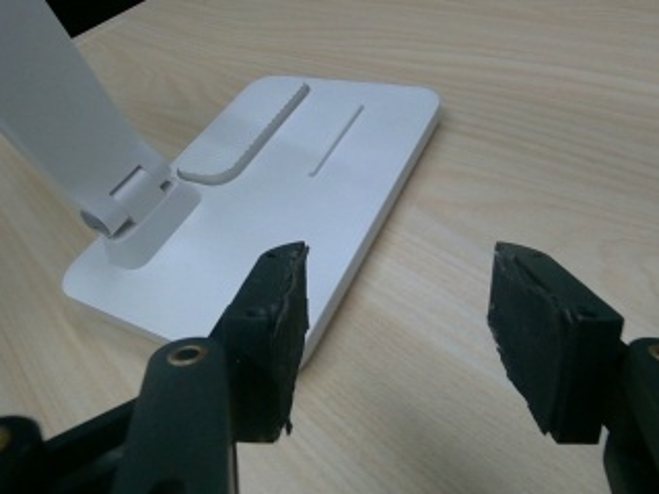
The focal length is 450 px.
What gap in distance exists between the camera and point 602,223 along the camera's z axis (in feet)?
0.534

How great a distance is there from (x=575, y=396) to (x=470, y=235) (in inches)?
4.51

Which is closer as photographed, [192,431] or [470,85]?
[192,431]

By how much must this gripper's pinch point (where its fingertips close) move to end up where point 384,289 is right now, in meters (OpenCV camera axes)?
(0.005, 0.010, 0.060)

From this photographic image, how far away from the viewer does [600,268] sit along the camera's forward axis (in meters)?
0.151

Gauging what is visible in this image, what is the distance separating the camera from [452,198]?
19.3 centimetres

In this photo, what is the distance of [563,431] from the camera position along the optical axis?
0.227 ft

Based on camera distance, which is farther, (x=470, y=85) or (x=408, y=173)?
(x=470, y=85)

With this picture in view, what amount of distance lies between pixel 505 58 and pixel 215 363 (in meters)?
0.259

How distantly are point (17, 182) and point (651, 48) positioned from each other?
395mm

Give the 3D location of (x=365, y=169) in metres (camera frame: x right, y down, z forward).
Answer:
(0.017, -0.035, 0.204)

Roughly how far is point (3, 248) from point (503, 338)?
0.281 meters

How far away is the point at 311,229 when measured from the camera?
18.9 cm

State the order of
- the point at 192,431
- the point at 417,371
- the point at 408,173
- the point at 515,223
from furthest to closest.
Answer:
the point at 408,173 → the point at 515,223 → the point at 417,371 → the point at 192,431

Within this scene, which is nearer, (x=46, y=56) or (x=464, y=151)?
(x=46, y=56)

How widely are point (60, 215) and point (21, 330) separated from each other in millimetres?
83

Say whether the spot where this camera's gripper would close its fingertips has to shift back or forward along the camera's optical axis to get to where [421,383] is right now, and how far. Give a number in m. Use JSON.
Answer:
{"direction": "forward", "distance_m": 0.031}

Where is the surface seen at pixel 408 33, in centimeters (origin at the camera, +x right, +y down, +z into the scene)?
(5.6, -14.9, 30.9)

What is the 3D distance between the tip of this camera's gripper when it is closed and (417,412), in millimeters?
53

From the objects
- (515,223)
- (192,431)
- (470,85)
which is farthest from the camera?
(470,85)

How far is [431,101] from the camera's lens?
0.225 m

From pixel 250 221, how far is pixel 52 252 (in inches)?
4.76

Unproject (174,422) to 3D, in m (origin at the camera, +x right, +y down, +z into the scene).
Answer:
(-0.018, 0.021, 0.054)

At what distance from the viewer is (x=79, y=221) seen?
26.1 centimetres

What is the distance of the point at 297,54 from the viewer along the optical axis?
332 millimetres

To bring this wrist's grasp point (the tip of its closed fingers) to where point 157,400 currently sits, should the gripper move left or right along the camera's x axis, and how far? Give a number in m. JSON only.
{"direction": "left", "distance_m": 0.038}

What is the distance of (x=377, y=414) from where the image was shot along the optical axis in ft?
0.461
